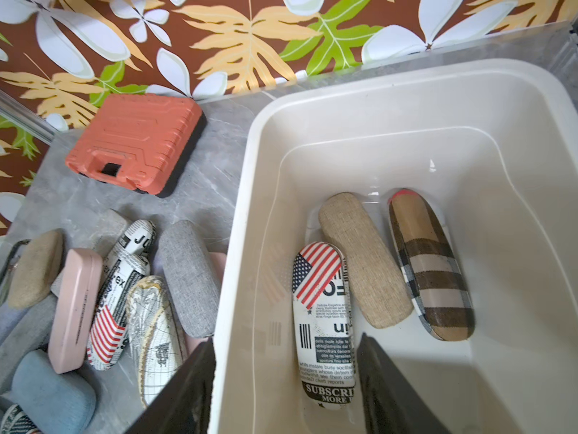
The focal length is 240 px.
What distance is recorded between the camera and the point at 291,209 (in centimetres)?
29.4

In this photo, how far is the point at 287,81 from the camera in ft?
1.666

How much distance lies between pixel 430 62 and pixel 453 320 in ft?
1.305

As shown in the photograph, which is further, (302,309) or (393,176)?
(393,176)

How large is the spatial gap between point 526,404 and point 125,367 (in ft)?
1.506

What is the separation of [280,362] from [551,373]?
0.642 ft

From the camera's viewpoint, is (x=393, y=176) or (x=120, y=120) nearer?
(x=393, y=176)

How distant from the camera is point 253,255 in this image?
199 mm

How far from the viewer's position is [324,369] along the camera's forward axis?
9.98 inches

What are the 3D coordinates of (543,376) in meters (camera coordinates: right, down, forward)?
(0.171, 0.100, 0.172)

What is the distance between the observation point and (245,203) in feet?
0.646

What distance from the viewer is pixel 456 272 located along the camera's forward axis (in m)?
0.265

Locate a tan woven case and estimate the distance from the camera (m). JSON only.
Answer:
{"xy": [361, 259], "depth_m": 0.290}

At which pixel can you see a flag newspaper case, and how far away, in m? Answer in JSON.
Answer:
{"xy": [324, 319], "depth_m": 0.267}

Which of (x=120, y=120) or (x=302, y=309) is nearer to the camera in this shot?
(x=302, y=309)

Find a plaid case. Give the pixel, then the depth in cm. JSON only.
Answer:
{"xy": [428, 263], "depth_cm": 25.6}

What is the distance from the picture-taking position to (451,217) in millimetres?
310

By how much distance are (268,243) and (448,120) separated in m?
0.195

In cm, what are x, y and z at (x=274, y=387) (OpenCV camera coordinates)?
(-1.4, 14.2, 21.7)

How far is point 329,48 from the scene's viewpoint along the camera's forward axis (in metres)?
0.464
